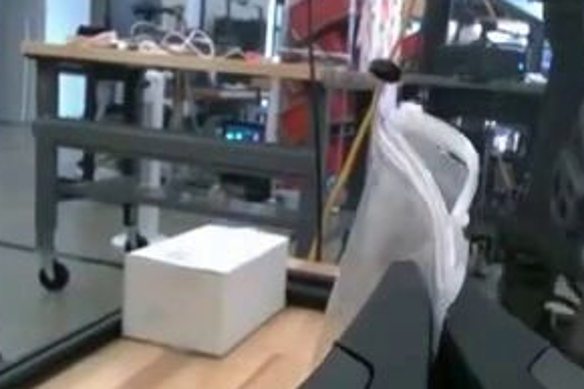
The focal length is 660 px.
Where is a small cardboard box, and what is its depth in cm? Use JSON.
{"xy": [206, 277], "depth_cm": 57.8}
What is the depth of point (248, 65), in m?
2.325
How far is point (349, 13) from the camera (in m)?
3.674
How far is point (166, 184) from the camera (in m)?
3.383
